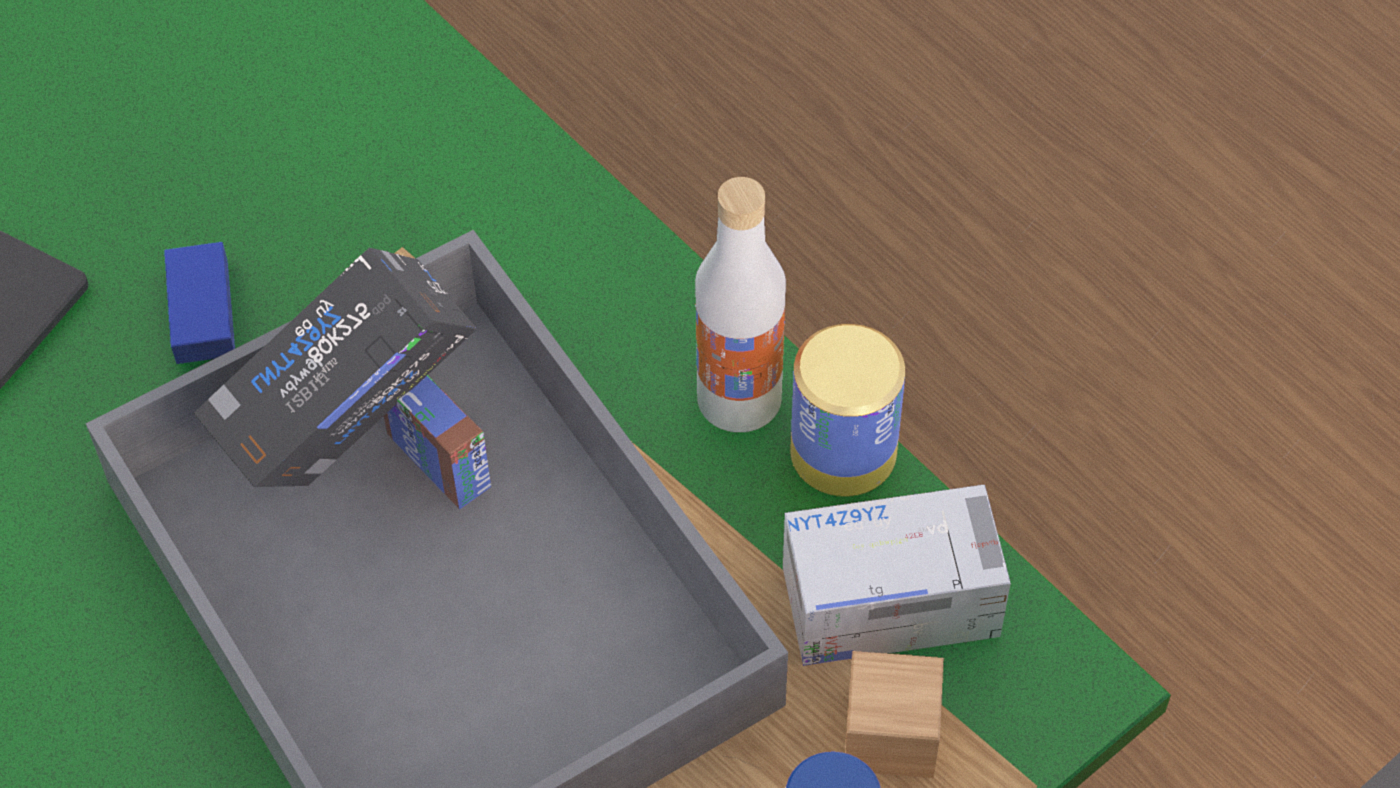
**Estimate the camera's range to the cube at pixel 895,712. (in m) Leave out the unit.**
1.6

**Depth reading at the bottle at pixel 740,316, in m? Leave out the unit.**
1.7

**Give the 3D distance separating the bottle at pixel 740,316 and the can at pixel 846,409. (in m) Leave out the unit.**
0.1

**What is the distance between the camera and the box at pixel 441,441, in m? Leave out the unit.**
1.7

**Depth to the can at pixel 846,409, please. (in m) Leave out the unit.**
1.7

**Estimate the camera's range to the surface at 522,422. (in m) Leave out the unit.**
1.8

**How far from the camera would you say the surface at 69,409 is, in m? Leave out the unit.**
1.8

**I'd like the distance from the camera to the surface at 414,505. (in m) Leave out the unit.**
1.7

